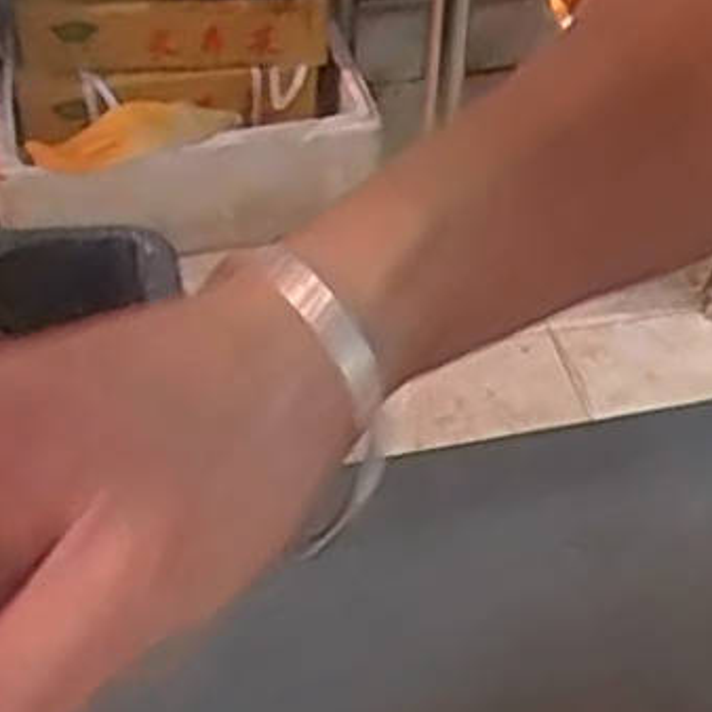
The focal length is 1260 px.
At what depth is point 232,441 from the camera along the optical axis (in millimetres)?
197

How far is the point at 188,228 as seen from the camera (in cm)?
156.8

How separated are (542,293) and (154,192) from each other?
4.278 ft

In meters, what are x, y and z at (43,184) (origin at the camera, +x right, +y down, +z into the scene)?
(-0.358, -0.194, 1.479)

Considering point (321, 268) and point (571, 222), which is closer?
point (321, 268)

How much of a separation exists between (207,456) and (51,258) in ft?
2.149

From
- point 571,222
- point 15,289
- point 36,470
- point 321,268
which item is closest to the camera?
point 36,470

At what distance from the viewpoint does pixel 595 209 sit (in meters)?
0.264

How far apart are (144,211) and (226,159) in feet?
0.383

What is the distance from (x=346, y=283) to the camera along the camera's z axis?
224 mm

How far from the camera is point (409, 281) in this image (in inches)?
8.93

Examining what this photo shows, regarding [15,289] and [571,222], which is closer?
[571,222]

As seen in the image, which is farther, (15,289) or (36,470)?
(15,289)

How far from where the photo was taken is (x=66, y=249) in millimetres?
818

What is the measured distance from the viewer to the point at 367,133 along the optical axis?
1.620 meters

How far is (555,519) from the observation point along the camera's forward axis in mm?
487

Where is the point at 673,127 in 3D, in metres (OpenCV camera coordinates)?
(0.067, -0.048, 0.270)

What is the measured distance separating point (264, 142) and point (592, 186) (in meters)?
1.320

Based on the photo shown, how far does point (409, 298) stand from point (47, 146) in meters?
1.333

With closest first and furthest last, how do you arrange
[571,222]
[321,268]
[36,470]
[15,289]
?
[36,470], [321,268], [571,222], [15,289]

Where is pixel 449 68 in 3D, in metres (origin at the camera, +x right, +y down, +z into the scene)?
(0.098, -0.296, 1.340)

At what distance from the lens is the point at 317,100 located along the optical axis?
163.0 cm

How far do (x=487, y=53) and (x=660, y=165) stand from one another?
1657 millimetres
